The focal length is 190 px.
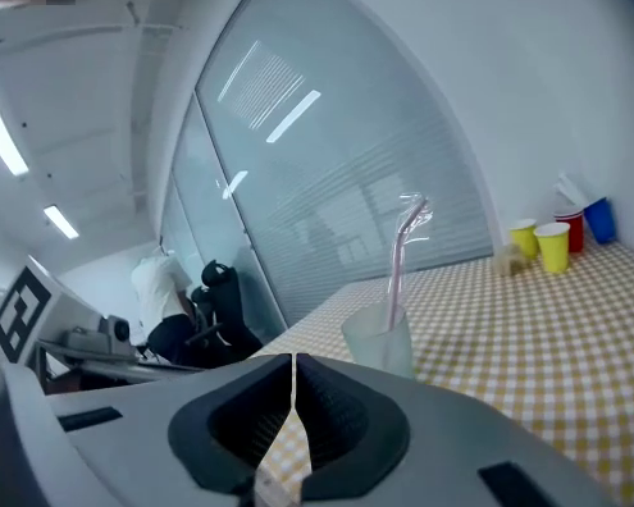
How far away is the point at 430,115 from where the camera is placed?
446mm

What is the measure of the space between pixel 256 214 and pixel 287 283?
0.427m

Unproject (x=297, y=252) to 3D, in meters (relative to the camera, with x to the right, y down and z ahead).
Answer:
(-0.093, -0.003, 0.940)

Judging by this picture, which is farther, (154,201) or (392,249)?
(154,201)

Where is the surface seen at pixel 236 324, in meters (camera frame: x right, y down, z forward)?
(-0.579, 0.520, 1.277)

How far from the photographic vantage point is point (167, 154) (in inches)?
66.49

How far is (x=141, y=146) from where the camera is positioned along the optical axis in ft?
6.803

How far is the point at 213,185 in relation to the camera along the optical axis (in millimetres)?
1235

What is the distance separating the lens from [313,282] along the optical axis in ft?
3.079

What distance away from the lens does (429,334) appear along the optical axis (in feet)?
0.931

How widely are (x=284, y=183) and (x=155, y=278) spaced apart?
1184 millimetres

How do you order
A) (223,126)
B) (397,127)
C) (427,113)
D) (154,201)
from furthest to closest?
(154,201) → (223,126) → (397,127) → (427,113)

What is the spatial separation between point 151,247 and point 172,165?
2647 millimetres

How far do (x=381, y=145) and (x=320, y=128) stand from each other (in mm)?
240

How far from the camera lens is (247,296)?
139.5 centimetres

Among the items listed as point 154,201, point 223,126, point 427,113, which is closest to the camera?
point 427,113

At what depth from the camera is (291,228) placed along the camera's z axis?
35.85 inches

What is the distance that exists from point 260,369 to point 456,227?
24.33 inches

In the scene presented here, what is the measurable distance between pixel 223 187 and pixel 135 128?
7.919ft

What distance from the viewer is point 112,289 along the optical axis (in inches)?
99.57

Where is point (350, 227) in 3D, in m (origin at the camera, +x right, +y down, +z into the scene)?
(0.125, -0.098, 0.726)

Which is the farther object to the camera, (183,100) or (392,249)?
(183,100)

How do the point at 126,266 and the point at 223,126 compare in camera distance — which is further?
the point at 126,266
